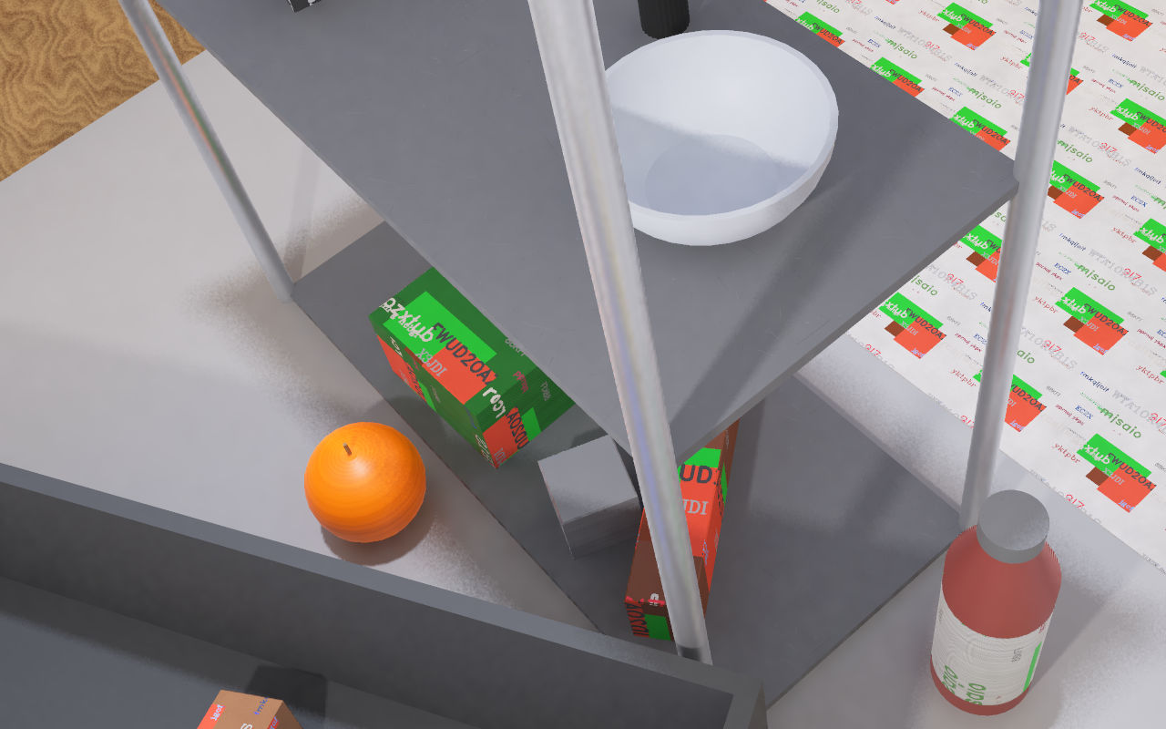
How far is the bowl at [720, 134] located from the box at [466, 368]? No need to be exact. Somewhere around 29 centimetres.
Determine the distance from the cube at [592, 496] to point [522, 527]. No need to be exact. Best guess: 7 centimetres.
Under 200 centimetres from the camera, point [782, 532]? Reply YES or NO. YES.
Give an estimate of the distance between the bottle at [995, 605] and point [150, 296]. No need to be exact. My estimate is 63 centimetres.
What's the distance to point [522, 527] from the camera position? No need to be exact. Approximately 83 centimetres.
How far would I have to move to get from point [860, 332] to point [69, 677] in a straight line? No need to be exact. Roughly 140 centimetres in a straight line.
